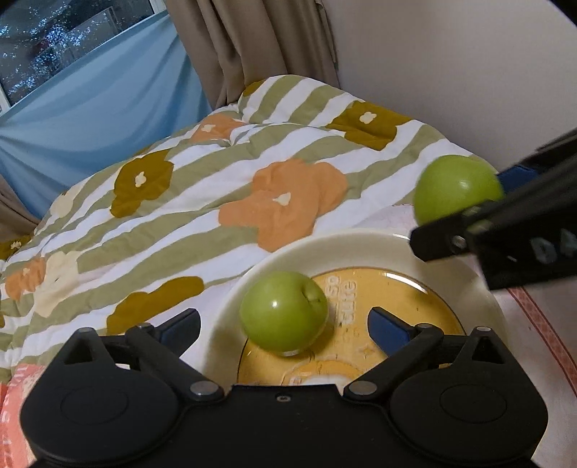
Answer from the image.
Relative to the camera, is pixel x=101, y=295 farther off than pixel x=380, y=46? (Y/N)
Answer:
N
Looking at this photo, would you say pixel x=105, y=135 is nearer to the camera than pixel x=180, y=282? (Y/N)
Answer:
N
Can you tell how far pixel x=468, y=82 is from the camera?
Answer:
~527 millimetres
